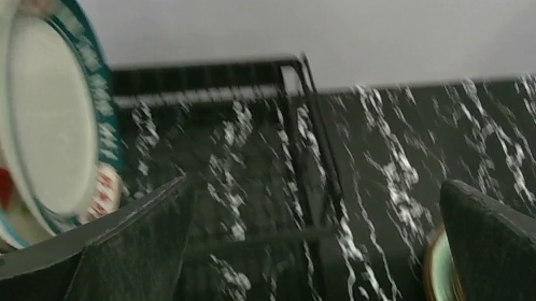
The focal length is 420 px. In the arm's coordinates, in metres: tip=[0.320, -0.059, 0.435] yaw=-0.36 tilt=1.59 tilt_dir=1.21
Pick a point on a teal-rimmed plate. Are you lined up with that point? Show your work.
Teal-rimmed plate: pixel (50, 105)
Spot straight below the gripper: below the image
Gap right in the image ≈ -0.199 m
Gap up in the image ≈ 0.145 m
Image right, in the arm's axes = (cos(yaw), sin(yaw)) = (cos(-0.36), sin(-0.36)) = (0.936, -0.352)
Image up, in the arm's axes = (-sin(yaw), cos(yaw)) = (0.352, 0.936)
Move = gap right * image right + gap up * image up = -0.199 * (0.936, -0.352) + 0.145 * (0.352, 0.936) = (-0.135, 0.206) m
Goal = tip + move = (0.320, -0.059) + (-0.135, 0.206) = (0.185, 0.147) m
Distance to move = sqrt((-0.135)^2 + 0.206^2) = 0.246 m
Lined up (within 0.02 m)? 0.246 >= 0.02, so no
